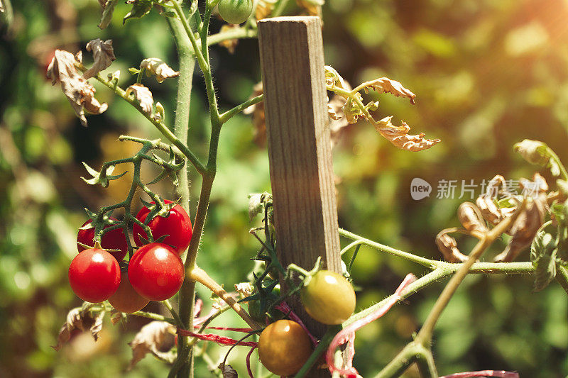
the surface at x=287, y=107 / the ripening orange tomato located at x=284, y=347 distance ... 11.9 cm
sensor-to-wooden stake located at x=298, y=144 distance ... 41.8 cm
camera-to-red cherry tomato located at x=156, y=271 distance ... 44.0 cm
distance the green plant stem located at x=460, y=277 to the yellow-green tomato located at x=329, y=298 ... 6.6 cm
